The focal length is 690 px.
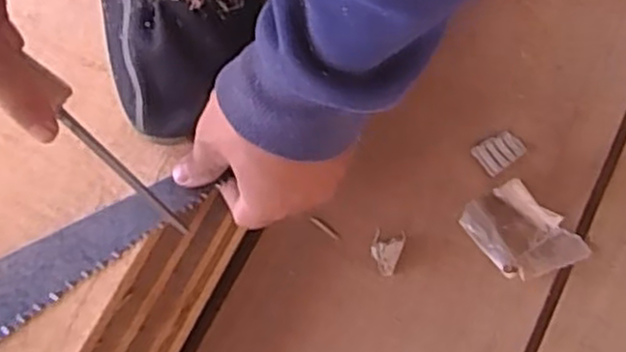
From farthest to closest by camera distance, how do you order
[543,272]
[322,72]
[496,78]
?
[496,78]
[543,272]
[322,72]

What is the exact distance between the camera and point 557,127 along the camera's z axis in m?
0.442

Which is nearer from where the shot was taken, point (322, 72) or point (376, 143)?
point (322, 72)

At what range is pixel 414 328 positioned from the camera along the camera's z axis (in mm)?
430

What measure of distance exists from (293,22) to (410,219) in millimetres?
184

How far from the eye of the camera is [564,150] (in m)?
0.435

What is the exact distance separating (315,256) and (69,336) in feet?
0.467

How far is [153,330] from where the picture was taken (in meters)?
0.442

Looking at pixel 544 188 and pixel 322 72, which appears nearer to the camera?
pixel 322 72

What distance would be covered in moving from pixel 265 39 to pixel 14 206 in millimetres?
211

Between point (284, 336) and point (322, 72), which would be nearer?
point (322, 72)

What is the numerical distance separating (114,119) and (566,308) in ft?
0.986

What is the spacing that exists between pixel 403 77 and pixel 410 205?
0.434ft

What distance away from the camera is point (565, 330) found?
0.408 metres

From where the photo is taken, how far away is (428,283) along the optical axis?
0.434 m

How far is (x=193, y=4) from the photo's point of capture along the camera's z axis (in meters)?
0.404

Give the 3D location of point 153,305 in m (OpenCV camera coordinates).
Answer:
(-0.090, 0.075, 0.440)

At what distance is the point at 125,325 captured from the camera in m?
0.434

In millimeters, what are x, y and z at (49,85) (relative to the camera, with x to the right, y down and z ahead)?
(-133, -48, 390)

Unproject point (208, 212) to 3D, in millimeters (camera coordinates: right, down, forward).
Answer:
(-61, 21, 441)

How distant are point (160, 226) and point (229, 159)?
8.0 centimetres

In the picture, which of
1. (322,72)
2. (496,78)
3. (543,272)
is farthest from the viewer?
(496,78)

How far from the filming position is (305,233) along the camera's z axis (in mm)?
462
